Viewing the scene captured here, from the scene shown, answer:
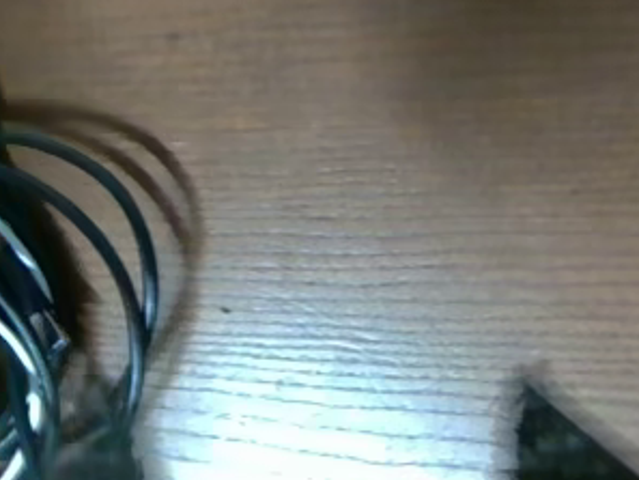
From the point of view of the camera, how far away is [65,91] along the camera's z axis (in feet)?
0.77

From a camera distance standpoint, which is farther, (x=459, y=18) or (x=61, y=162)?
(x=61, y=162)

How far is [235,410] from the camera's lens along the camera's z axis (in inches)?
9.29

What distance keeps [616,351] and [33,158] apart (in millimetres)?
201

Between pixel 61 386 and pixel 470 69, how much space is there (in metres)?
0.17

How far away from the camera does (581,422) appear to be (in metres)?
0.22

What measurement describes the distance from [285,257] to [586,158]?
9.9 centimetres

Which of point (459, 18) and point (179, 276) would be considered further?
point (179, 276)

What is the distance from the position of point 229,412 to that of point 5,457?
81 millimetres

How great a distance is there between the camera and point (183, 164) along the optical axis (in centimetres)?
23.1

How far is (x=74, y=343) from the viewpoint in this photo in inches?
9.53

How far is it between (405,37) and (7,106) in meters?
0.14

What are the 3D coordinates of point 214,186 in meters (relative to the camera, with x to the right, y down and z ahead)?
(-0.035, -0.018, 0.230)

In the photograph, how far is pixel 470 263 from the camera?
22.1 centimetres

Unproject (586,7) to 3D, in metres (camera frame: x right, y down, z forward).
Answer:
(0.081, -0.071, 0.209)

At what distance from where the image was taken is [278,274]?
0.23m

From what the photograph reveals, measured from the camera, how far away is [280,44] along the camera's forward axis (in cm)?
22.3

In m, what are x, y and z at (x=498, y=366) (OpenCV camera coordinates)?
(0.056, 0.040, 0.222)

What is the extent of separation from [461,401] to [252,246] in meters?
0.08

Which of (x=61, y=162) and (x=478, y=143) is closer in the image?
(x=478, y=143)

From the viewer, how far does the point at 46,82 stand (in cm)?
23.5
